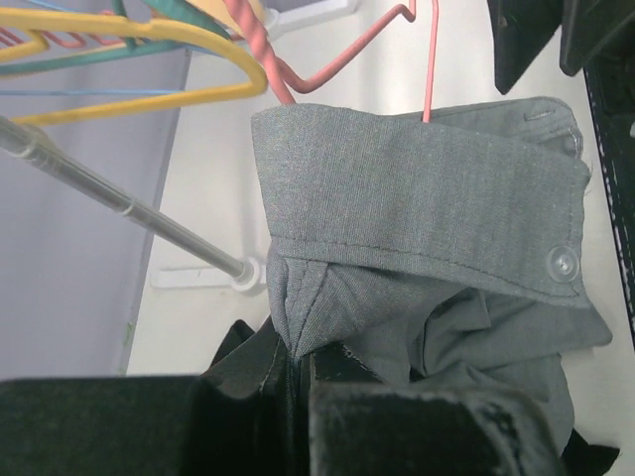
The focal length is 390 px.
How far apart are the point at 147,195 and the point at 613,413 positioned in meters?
0.788

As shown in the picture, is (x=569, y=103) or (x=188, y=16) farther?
(x=569, y=103)

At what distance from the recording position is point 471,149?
0.349 feet

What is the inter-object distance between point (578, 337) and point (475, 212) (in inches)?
14.45

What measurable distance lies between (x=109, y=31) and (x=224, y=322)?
0.456m

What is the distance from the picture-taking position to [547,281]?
0.116 metres

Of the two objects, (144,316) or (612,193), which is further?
(144,316)

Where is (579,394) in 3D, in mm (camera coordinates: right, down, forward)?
(276, 164, 409)

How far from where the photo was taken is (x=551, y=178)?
116 millimetres

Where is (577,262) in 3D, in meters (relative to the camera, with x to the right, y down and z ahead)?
(0.080, 0.007, 0.120)

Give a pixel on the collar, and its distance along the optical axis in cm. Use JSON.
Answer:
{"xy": [397, 189], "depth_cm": 10.1}

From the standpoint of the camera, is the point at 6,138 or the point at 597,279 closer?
the point at 6,138

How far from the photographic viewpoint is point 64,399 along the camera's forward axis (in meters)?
0.032

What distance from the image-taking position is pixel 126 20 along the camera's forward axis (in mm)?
218

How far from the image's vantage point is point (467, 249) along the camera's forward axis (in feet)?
0.340

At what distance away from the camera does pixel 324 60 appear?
0.697 meters

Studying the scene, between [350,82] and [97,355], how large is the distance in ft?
2.062

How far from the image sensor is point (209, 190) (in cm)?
70.3
